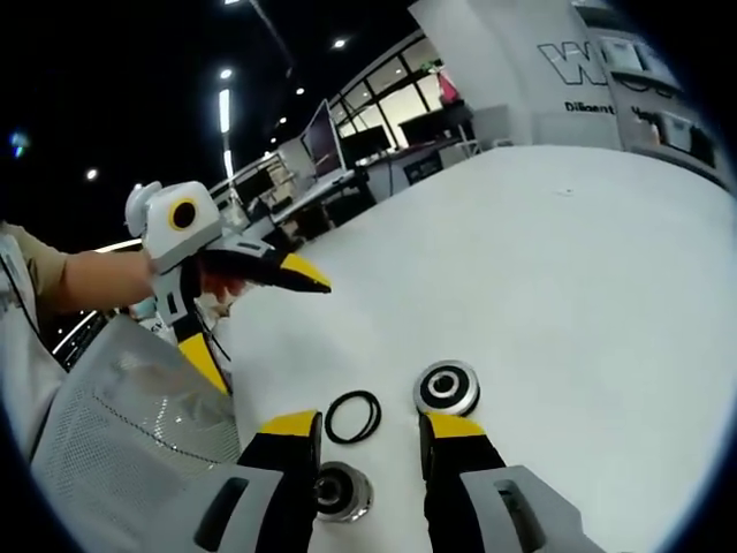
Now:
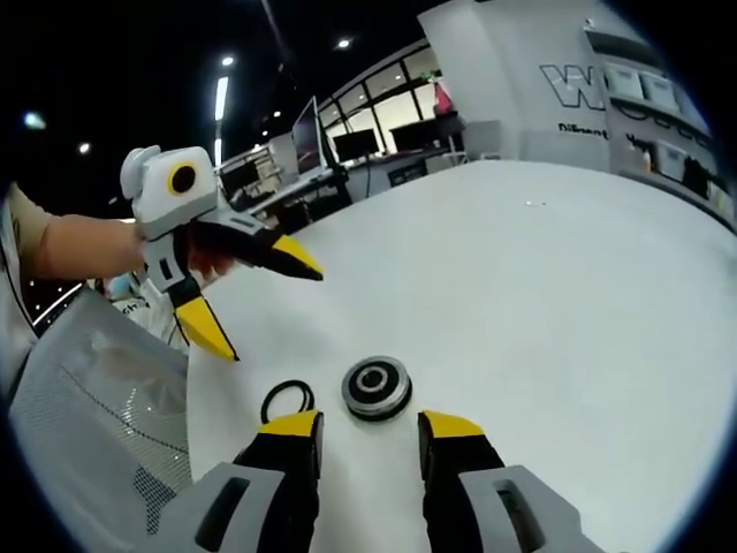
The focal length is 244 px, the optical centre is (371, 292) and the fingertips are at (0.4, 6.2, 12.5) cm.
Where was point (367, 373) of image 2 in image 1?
[438, 378]
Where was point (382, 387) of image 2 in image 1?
[452, 392]
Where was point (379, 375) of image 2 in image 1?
[449, 379]
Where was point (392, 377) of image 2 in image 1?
[462, 381]
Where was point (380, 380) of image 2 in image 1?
[449, 385]
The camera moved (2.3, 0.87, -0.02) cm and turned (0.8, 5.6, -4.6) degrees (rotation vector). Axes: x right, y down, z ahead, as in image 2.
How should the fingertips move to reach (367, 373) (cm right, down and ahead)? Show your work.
In image 1: (438, 378)
Lens distortion: too large to triangulate
Depth by eye ≈ 14.4 cm
Right of the camera ≈ -0.2 cm
Down from the camera ≈ 5.0 cm
Offset = (right, down, depth) - fingertips = (-0.2, 5.0, 14.4) - (0.4, 6.2, 12.5) = (-0.6, -1.2, 1.9) cm
Between the fingers? no
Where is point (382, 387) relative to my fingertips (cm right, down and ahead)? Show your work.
In image 1: (452, 392)
Lens distortion: too large to triangulate
Depth by eye ≈ 13.3 cm
Right of the camera ≈ 0.7 cm
Down from the camera ≈ 5.5 cm
Offset = (right, down, depth) - fingertips = (0.7, 5.5, 13.3) - (0.4, 6.2, 12.5) = (0.3, -0.7, 0.8) cm
Between the fingers? maybe
